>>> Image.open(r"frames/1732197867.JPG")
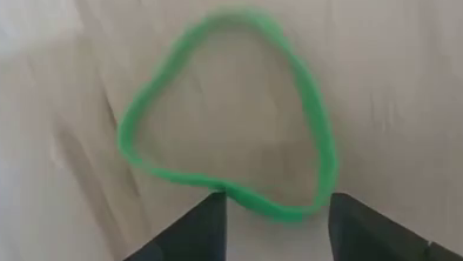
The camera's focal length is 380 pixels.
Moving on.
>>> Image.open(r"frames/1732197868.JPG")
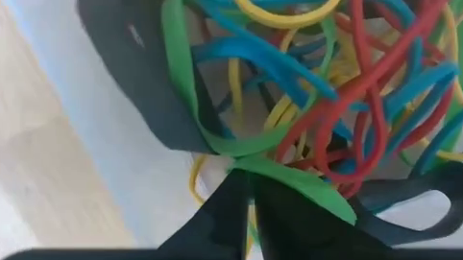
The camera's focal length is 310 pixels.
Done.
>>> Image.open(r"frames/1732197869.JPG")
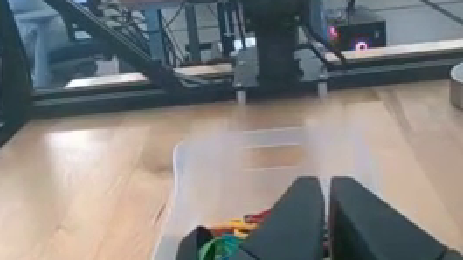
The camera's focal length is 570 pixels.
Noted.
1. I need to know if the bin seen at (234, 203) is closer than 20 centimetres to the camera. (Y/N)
N
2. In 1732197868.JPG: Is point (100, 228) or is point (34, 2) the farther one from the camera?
That's point (100, 228).
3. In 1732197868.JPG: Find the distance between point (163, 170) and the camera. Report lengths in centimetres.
Estimated at 13.0 centimetres.
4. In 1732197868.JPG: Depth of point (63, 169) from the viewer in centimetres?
12.8 centimetres, roughly.
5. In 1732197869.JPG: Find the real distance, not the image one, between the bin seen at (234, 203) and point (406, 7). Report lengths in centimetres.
Just about 335.0 centimetres.
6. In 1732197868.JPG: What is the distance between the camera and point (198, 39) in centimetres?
That's 9.3 centimetres.
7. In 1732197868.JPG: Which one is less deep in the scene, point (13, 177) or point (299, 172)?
Point (299, 172), I think.
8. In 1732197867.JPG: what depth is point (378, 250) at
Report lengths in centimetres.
Maybe 7.6 centimetres.
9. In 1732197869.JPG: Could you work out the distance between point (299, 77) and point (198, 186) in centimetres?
Close to 26.6 centimetres.
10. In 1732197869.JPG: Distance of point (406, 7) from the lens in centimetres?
That's 355.0 centimetres.
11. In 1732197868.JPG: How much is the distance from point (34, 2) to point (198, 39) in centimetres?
6.8 centimetres or so.
